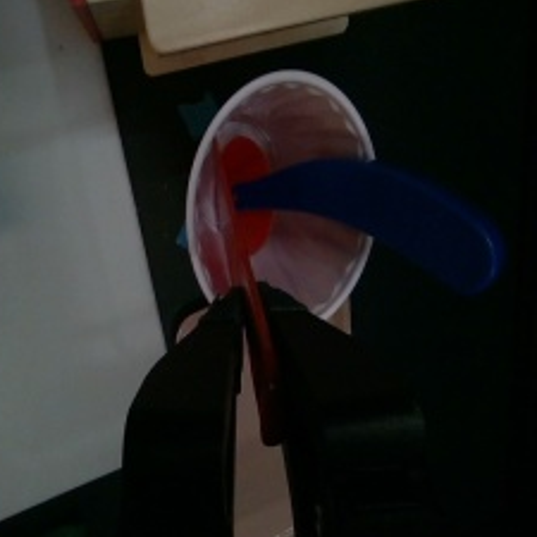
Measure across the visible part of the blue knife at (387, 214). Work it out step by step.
Real size ≈ 12.2 cm
Endpoints: (274, 171), (503, 260)
Apparent size = √((503 - 274)² + (260 - 171)²) = 246 px
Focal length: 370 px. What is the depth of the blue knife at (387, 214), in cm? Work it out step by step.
Distance from the camera = focal length · real size / apparent size = 370 · 12.2 / 246 = 18.3 cm
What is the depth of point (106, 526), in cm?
33.3
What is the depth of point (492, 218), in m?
0.373
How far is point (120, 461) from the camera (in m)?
0.323
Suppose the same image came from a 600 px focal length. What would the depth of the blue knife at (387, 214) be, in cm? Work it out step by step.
Distance from the camera = focal length · real size / apparent size = 600 · 12.2 / 246 = 29.8 cm
